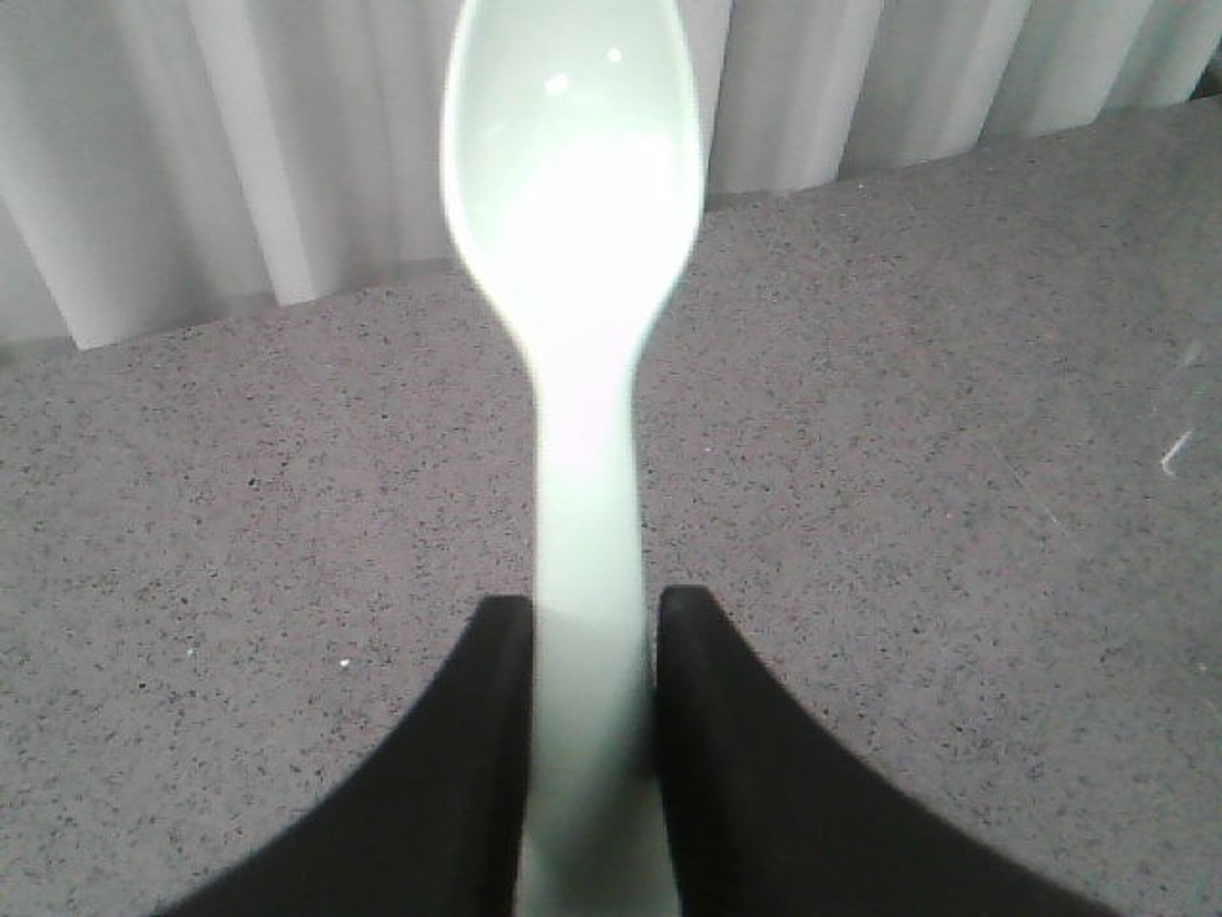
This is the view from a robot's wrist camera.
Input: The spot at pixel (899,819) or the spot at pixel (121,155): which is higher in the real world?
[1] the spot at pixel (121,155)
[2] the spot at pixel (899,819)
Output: 2
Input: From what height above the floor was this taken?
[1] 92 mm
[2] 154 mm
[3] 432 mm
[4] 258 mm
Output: 3
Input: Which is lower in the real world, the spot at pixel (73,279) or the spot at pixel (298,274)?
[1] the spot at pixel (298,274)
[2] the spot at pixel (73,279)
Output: 1
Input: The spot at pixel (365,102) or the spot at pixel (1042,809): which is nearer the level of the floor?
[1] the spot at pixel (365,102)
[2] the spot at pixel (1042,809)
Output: 2
